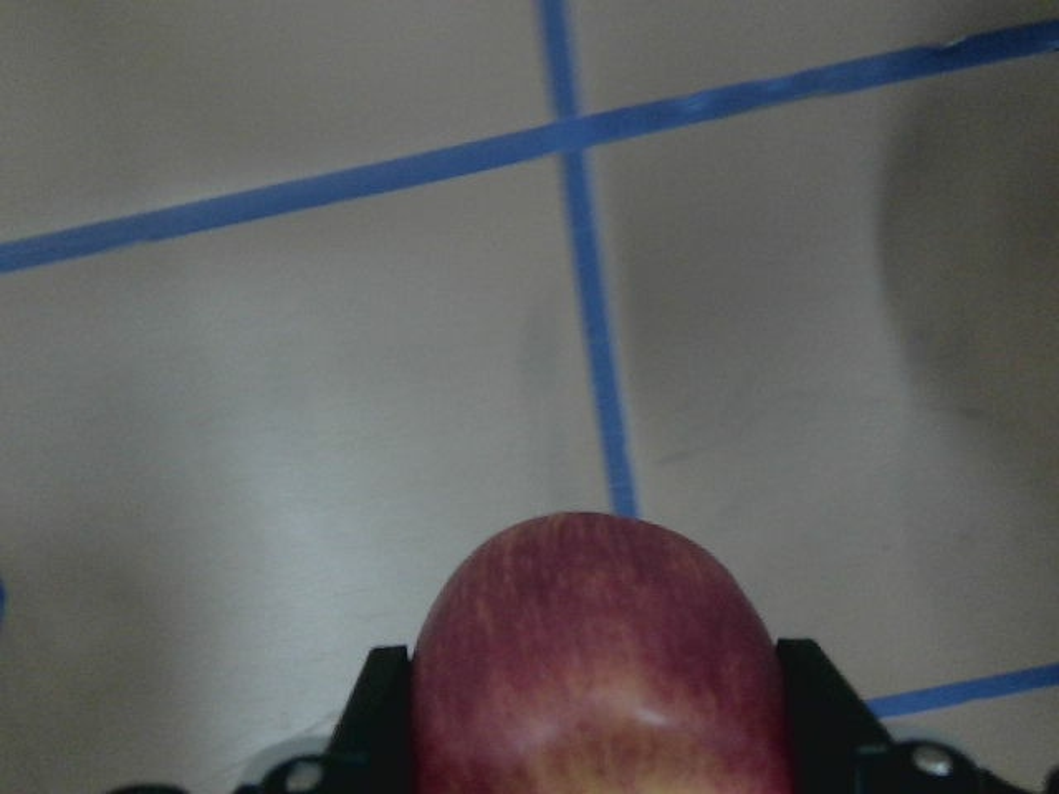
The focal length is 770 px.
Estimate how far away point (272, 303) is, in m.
0.271
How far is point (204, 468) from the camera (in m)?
0.283
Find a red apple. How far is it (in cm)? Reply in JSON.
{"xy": [593, 657], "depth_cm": 12.9}
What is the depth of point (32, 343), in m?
0.273
